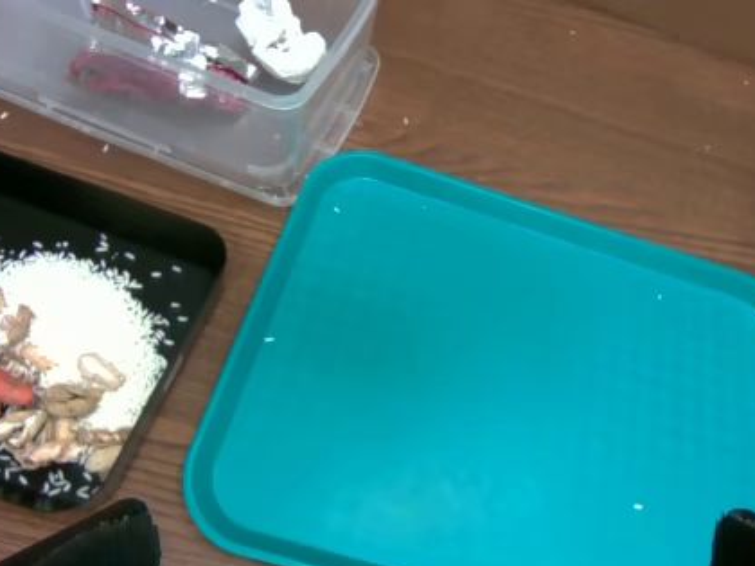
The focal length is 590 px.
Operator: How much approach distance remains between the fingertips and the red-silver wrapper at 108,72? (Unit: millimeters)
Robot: It's 329 mm.
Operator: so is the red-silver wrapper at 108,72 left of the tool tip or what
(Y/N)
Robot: Y
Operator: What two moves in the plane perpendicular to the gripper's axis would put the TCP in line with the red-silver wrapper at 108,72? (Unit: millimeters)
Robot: The gripper should go 208 mm to the left and 55 mm up.
